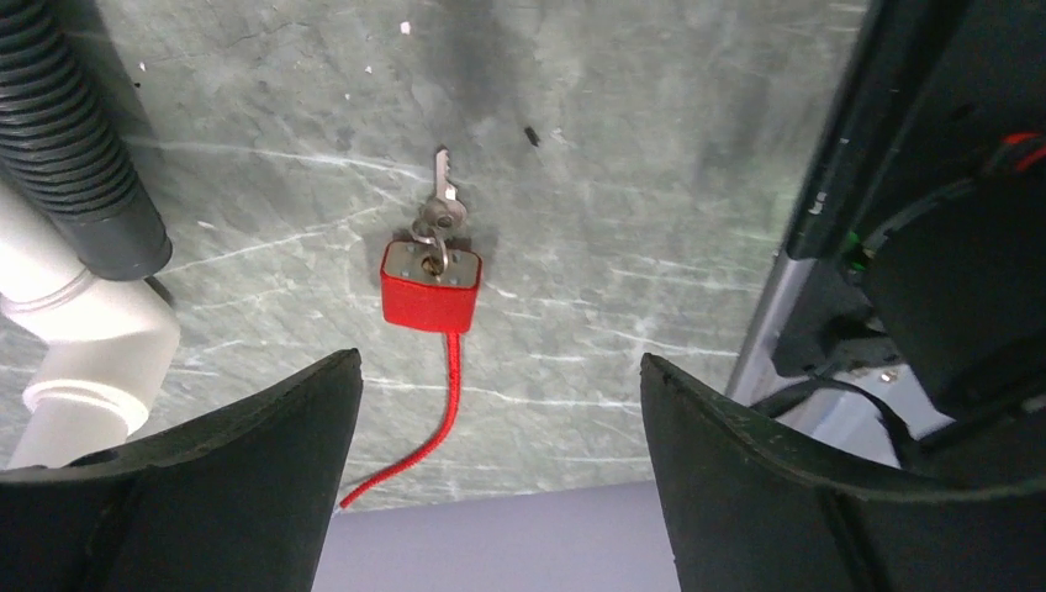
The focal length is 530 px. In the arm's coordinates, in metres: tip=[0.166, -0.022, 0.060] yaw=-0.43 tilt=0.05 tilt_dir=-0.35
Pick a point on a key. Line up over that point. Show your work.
Key: pixel (438, 207)
Where the gripper would land: (498, 222)
Offset right in the picture ≈ -0.019 m
Offset up in the picture ≈ 0.009 m
Picture right, in the arm's axes = (cos(yaw), sin(yaw)) = (cos(-0.43), sin(-0.43)) = (0.909, -0.417)
Picture up, in the arm's axes = (-sin(yaw), cos(yaw)) = (0.417, 0.909)
Move = offset right · picture right + offset up · picture up = -0.019 · (0.909, -0.417) + 0.009 · (0.417, 0.909) = (-0.014, 0.016) m
Goal = tip + move = (0.166, -0.022) + (-0.014, 0.016) = (0.152, -0.006) m
Length of the move = √((-0.014)² + 0.016²) = 0.021 m
Lined up before moving (within 0.02 m)? 0.021 ≥ 0.02, so no
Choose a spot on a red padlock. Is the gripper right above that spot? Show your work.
Red padlock: pixel (429, 286)
Where the gripper would land: (498, 222)
Offset right in the picture ≈ -0.023 m
Offset up in the picture ≈ -0.010 m
Picture right, in the arm's axes = (cos(yaw), sin(yaw)) = (cos(-0.43), sin(-0.43)) = (0.909, -0.417)
Picture up, in the arm's axes = (-sin(yaw), cos(yaw)) = (0.417, 0.909)
Move = offset right · picture right + offset up · picture up = -0.023 · (0.909, -0.417) + (-0.010) · (0.417, 0.909) = (-0.025, 0.001) m
Goal = tip + move = (0.166, -0.022) + (-0.025, 0.001) = (0.141, -0.021) m
Length of the move = √((-0.025)² + 0.001²) = 0.025 m
Lined up (within 0.02 m)? 0.025 ≥ 0.02, so no
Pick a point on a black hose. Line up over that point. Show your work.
Black hose: pixel (86, 148)
Where the gripper would land: (498, 222)
Offset right in the picture ≈ -0.102 m
Offset up in the picture ≈ 0.048 m
Picture right, in the arm's axes = (cos(yaw), sin(yaw)) = (cos(-0.43), sin(-0.43)) = (0.909, -0.417)
Picture up, in the arm's axes = (-sin(yaw), cos(yaw)) = (0.417, 0.909)
Move = offset right · picture right + offset up · picture up = -0.102 · (0.909, -0.417) + 0.048 · (0.417, 0.909) = (-0.073, 0.086) m
Goal = tip + move = (0.166, -0.022) + (-0.073, 0.086) = (0.093, 0.064) m
Length of the move = √((-0.073)² + 0.086²) = 0.113 m
Lined up before moving (within 0.02 m)? 0.113 ≥ 0.02, so no
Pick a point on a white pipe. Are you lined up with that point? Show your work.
White pipe: pixel (74, 345)
Where the gripper would land: (498, 222)
Offset right in the picture ≈ -0.135 m
Offset up in the picture ≈ -0.012 m
Picture right, in the arm's axes = (cos(yaw), sin(yaw)) = (cos(-0.43), sin(-0.43)) = (0.909, -0.417)
Picture up, in the arm's axes = (-sin(yaw), cos(yaw)) = (0.417, 0.909)
Move = offset right · picture right + offset up · picture up = -0.135 · (0.909, -0.417) + (-0.012) · (0.417, 0.909) = (-0.128, 0.045) m
Goal = tip + move = (0.166, -0.022) + (-0.128, 0.045) = (0.038, 0.023) m
Length of the move = √((-0.128)² + 0.045²) = 0.136 m
Lined up (within 0.02 m)? 0.136 ≥ 0.02, so no
